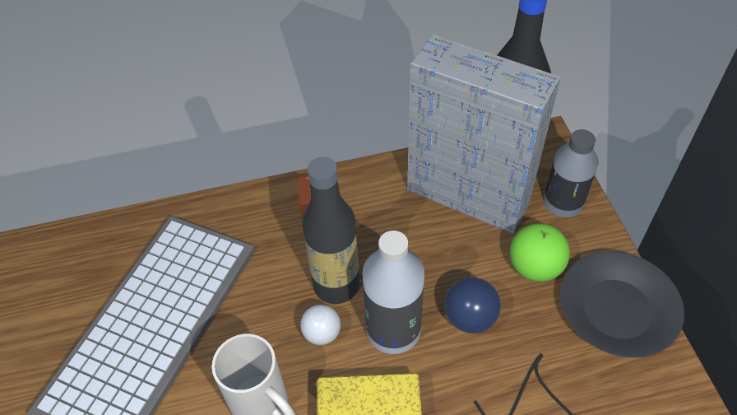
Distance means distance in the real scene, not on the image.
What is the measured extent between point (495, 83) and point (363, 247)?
0.288m

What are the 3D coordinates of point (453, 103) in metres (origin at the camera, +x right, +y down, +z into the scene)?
(0.099, -0.121, 0.835)

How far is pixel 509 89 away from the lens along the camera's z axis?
0.792 meters

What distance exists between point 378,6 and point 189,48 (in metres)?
0.667

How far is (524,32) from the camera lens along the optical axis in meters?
0.814

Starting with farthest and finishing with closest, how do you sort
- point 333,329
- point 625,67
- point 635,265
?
point 625,67
point 635,265
point 333,329

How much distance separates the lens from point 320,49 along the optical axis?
7.848ft

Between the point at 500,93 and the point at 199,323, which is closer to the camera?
the point at 500,93

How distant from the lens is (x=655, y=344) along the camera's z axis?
33.23 inches

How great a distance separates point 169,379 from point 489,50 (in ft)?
5.907

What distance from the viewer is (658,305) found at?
0.883m

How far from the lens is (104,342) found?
864 millimetres

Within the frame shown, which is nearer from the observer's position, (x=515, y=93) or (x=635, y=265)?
(x=515, y=93)

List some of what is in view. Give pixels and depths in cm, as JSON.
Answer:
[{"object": "plate", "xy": [622, 304], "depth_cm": 89.0}, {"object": "bottle", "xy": [330, 235], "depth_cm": 79.1}, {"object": "box", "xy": [476, 130], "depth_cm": 84.9}]

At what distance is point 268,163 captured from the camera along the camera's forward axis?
2103mm

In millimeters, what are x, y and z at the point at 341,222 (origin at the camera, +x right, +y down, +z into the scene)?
(-29, 17, 788)

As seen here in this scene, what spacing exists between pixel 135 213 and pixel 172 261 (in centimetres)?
11.4

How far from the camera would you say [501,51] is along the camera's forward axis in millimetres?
862
